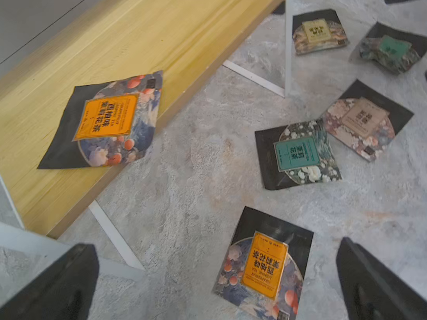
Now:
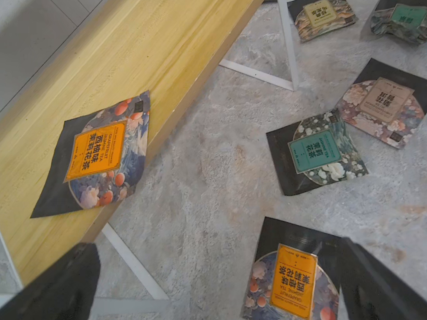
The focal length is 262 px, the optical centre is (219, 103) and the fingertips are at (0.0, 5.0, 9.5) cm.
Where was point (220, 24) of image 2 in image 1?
[233, 23]
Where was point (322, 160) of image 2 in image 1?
[303, 162]
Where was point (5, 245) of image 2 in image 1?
[7, 191]
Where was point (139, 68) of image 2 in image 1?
[152, 50]
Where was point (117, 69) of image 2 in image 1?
[131, 47]
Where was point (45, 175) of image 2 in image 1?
[52, 132]
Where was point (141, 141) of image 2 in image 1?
[152, 114]
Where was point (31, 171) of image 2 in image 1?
[37, 127]
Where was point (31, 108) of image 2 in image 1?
[38, 69]
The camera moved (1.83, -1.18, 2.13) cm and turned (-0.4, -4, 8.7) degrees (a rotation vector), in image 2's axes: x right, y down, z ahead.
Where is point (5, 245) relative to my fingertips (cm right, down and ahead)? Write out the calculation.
Same point in image 1: (7, 191)
Lens distortion: small
With the camera's turn undone = (7, 191) rotated by (0.4, 4, -8.7) degrees = (51, 213)
Parallax in x = 51 - 5 = 46 px
Pixels from centre = 51 - 219 = -168 px
Depth = (focal length * move right - pixels from centre * move ahead) / parallax = (262 * 1.83 - (-168) * 2.13) / 46 = (479.46 - (-357.84)) / 46 = 837.3 / 46 = 18.2 cm
Right of the camera ~ -14.8 cm
Down from the camera ~ 9.2 cm
From the fingertips = (right, down, depth) - fingertips = (-14.8, 9.2, 18.2) - (0.0, 5.0, 9.5) = (-14.8, 4.2, 8.7) cm
Would the fingertips close on that exact spot? no
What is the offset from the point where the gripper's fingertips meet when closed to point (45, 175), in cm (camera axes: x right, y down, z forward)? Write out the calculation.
Same point in image 1: (52, 132)
Lens distortion: small
With the camera's turn undone = (52, 132) rotated by (0.4, 4, -8.7) degrees = (83, 152)
Parallax in x = 83 - 45 = 38 px
Pixels from centre = 83 - 219 = -136 px
Depth = (focal length * move right - pixels from centre * move ahead) / parallax = (262 * 1.83 - (-136) * 2.13) / 38 = (479.46 - (-289.68)) / 38 = 769.14 / 38 = 20.2 cm
Right of the camera ~ -13.4 cm
Down from the camera ~ 5.2 cm
From the fingertips = (right, down, depth) - fingertips = (-13.4, 5.2, 20.2) - (0.0, 5.0, 9.5) = (-13.4, 0.2, 10.7) cm
Would the fingertips close on that exact spot? no
